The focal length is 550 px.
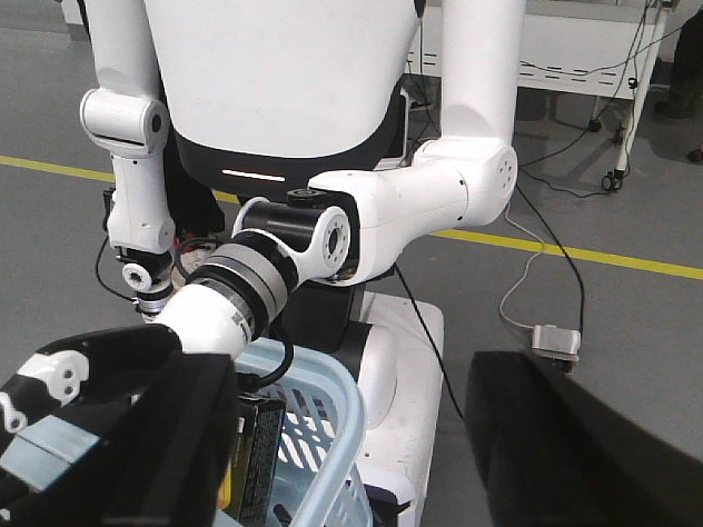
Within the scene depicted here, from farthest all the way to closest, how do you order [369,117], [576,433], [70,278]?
[70,278] > [369,117] > [576,433]

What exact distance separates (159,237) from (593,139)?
2267mm

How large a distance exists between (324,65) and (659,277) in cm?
161.6

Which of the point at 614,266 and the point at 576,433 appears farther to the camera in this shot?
the point at 614,266

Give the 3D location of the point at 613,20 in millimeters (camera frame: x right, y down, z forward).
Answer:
(911, -847, 1897)

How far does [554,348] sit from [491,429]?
1.49 metres

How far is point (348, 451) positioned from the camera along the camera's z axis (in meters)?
0.42

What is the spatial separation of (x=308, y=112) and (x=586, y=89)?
1.81 metres

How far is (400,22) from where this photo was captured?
0.57m

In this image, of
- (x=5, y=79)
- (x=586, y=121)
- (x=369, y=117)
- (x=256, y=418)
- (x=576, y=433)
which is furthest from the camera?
(x=5, y=79)

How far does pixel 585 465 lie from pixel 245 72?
54.8 centimetres

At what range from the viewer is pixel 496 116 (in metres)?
0.57

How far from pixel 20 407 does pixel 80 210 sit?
1.94 m

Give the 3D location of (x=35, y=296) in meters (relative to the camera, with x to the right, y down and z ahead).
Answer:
(-0.944, 0.097, 1.656)

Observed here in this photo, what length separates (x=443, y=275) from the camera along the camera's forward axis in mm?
1800

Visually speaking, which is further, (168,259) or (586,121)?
(586,121)

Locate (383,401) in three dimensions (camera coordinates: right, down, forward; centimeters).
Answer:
(5.4, 23.6, 94.5)

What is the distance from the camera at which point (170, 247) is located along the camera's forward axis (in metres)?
0.89

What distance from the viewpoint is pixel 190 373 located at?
0.331 ft

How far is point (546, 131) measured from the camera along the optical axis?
2615 millimetres

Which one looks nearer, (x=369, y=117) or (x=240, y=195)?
(x=369, y=117)

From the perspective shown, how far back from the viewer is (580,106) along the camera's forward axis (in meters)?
2.83

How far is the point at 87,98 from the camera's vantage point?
73.5 cm
